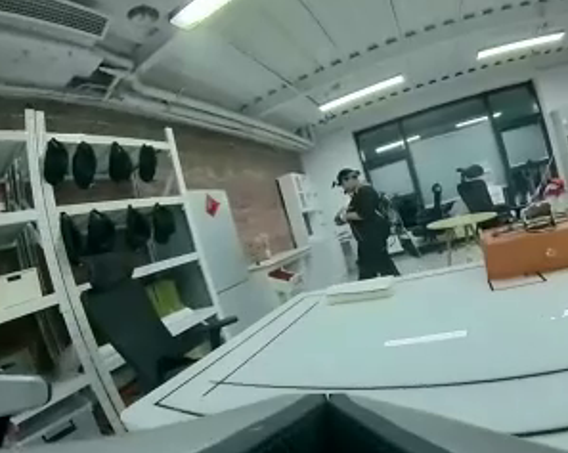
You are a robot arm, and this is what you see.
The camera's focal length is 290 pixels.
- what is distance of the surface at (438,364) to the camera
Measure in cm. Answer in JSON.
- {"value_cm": 27.7}
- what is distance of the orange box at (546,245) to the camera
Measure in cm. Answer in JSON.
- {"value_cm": 39.0}
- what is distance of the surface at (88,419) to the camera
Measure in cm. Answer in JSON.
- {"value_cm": 115.5}
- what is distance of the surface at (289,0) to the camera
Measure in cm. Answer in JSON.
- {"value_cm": 222.7}
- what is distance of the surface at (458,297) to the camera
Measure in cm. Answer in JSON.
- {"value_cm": 44.1}
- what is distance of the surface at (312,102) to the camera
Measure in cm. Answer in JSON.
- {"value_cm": 449.3}
